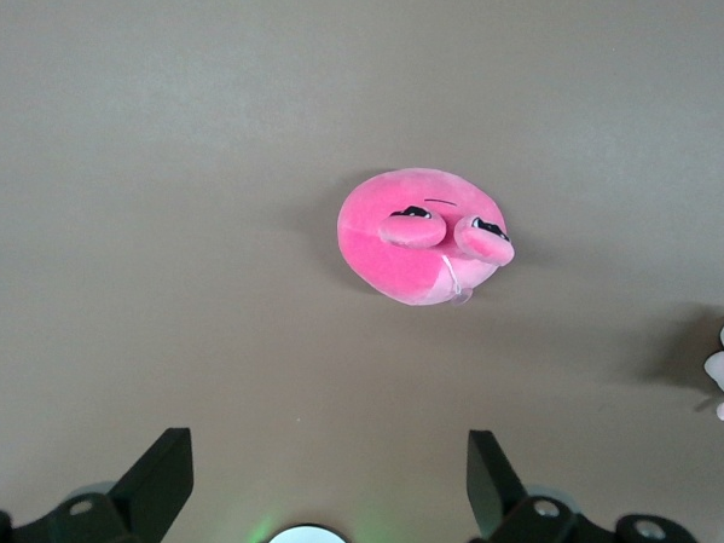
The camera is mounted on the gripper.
The camera is separated from pixel (149, 527) by 12.0 centimeters.
Measured in 3D, the distance from pixel (177, 100) to pixel (105, 440) is 48.6 centimeters.
The depth of pixel (105, 440) is 66.7 centimeters.
The range from the camera to pixel (21, 468) is 68.1 centimeters.
In this image, the depth of pixel (177, 100) is roughly 55.9 centimeters.
From pixel (149, 527) to pixel (162, 102) it is 54.7 centimeters.
Looking through the camera, pixel (422, 155) is about 56.6 centimeters away.
Pixel (696, 93) sits 54.3 centimeters from the camera.
